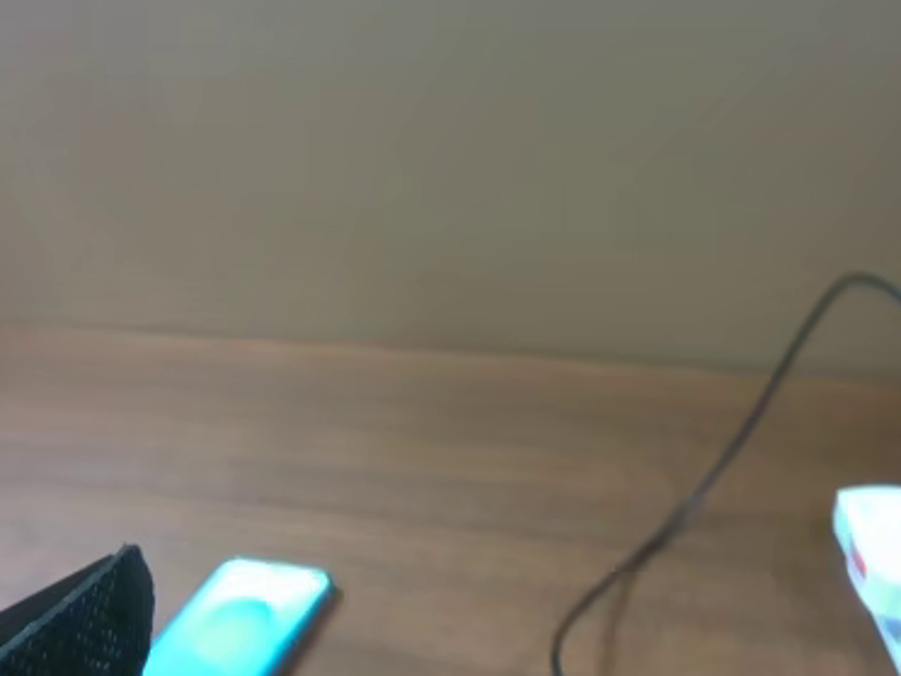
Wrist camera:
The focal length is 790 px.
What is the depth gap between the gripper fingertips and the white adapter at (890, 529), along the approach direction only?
about 0.224 m
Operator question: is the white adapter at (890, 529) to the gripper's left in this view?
no
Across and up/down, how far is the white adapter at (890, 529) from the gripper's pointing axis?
right by 0.169 m, down by 0.179 m
